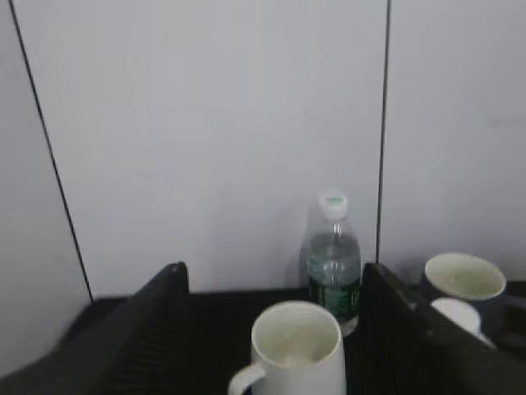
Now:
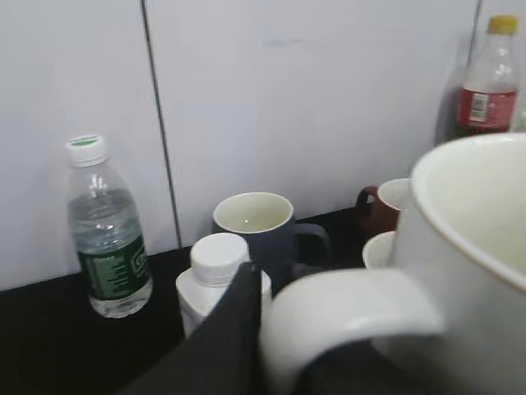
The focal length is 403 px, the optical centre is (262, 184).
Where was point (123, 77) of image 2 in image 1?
[361, 142]
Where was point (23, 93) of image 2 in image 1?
[286, 149]
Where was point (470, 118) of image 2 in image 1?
out of view
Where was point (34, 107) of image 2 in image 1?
[291, 160]
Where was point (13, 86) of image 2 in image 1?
[281, 144]
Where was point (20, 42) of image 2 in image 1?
[293, 113]
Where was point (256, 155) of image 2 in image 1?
[463, 215]
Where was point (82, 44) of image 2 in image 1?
[336, 115]
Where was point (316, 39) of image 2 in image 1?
out of view
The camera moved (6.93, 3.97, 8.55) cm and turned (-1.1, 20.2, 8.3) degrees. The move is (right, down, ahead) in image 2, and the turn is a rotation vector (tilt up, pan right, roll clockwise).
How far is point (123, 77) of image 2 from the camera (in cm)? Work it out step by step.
In image 1: (361, 142)
Lens distortion: small
With the camera's turn undone = (361, 142) rotated by (1.1, -20.2, -8.3) degrees = (210, 132)
Disparity in x = 210 - 123 = 87 px
Pixels from centre = 210 - 262 = -52 px
Depth = (focal length * move right - pixels from centre * move ahead) / disparity = (403 * 6.93 - (-52) * 8.55) / 87 = (2792.79 - (-444.6)) / 87 = 3237.39 / 87 = 37.2 cm
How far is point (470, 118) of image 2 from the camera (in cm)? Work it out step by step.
In image 1: out of view, so can't triangulate
Depth ~ 49.0 cm
